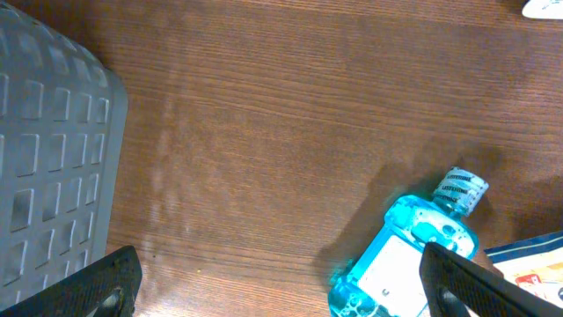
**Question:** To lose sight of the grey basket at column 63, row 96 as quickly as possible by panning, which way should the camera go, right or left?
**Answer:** Right.

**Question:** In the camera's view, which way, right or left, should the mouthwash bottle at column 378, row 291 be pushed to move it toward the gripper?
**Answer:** Left.

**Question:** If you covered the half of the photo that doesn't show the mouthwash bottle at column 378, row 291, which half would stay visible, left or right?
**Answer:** Right.

